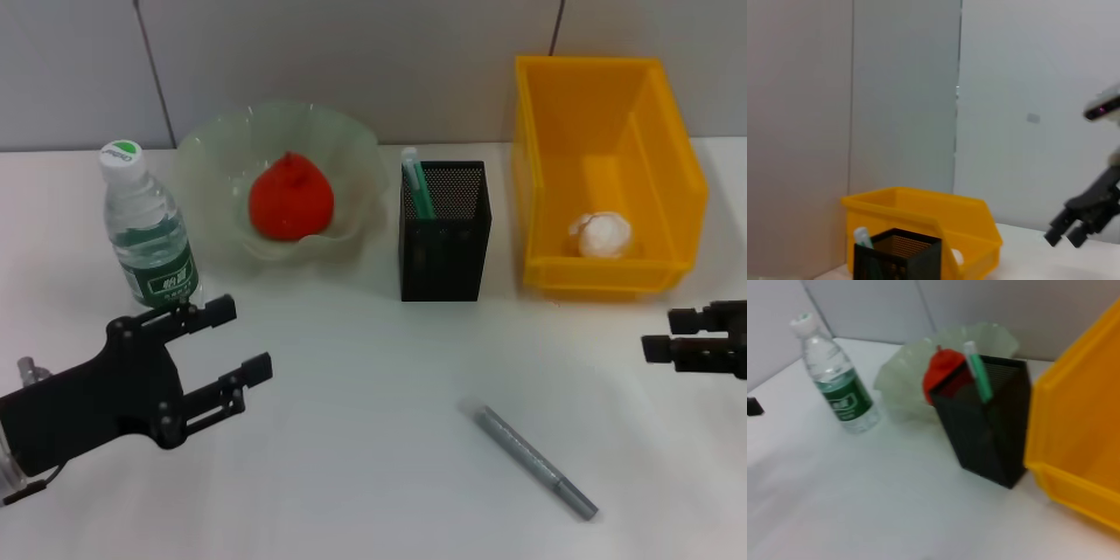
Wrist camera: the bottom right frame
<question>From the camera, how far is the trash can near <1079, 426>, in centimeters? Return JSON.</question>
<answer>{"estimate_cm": 33.0}</answer>
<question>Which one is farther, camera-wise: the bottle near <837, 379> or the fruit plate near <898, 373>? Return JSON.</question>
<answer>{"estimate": "fruit plate"}</answer>
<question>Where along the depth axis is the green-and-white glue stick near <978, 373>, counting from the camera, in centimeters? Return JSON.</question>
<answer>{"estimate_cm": 36.5}</answer>
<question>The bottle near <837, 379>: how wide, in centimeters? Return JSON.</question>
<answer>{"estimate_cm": 5.8}</answer>
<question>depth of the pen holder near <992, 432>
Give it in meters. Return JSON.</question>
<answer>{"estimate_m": 0.319}</answer>
